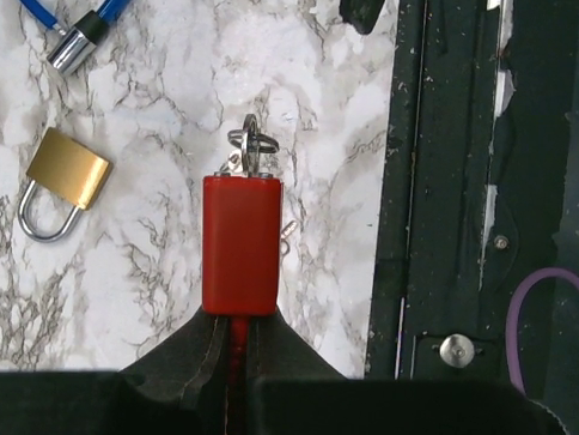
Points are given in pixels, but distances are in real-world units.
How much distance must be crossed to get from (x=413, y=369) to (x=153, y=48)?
37.2 cm

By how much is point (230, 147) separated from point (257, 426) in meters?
0.403

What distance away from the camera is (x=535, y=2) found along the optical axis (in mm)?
408

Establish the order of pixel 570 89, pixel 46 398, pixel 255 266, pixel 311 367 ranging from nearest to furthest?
pixel 46 398
pixel 311 367
pixel 255 266
pixel 570 89

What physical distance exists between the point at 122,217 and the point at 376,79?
26.0cm

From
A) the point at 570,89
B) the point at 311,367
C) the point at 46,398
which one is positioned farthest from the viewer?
the point at 570,89

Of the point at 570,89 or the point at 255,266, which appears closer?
the point at 255,266

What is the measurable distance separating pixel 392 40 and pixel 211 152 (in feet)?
0.610

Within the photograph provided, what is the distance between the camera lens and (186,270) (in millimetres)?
427

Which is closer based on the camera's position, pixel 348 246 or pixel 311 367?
pixel 311 367

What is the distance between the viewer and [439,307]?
41.7 centimetres

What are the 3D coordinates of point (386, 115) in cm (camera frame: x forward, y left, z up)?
(41.6, -8.4, 8.8)

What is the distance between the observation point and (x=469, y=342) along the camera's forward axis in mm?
411

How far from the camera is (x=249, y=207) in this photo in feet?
0.328

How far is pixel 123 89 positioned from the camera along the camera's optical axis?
0.426m

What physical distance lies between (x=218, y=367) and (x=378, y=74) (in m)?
0.377

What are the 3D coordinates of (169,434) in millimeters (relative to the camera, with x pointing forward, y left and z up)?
(46, 12, -22)

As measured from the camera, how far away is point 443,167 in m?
0.416

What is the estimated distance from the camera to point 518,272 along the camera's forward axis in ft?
1.349

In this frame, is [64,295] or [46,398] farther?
[64,295]

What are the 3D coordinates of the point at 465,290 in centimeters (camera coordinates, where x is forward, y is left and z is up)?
(41.4, -15.4, -6.4)

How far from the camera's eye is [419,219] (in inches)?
16.50

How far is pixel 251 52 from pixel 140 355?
0.973 feet
